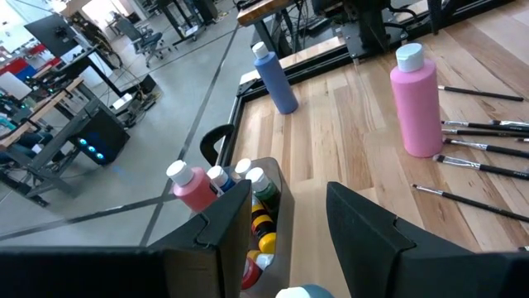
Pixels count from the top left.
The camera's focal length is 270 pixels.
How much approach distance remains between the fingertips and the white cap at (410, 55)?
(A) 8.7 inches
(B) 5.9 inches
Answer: (A) 8.7 inches
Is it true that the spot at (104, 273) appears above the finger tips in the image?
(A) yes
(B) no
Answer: (B) no
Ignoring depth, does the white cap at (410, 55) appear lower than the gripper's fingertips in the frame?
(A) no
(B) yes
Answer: (A) no
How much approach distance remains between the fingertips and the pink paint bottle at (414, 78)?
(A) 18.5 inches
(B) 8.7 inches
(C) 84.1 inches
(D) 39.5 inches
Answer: (B) 8.7 inches
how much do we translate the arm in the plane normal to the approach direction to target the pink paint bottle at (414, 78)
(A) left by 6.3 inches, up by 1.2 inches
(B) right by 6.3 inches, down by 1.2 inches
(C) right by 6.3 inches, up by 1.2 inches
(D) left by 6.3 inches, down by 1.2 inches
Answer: (C) right by 6.3 inches, up by 1.2 inches
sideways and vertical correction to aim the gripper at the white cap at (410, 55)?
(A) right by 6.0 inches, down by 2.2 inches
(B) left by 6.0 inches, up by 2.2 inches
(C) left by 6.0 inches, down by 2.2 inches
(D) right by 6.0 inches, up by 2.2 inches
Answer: (D) right by 6.0 inches, up by 2.2 inches
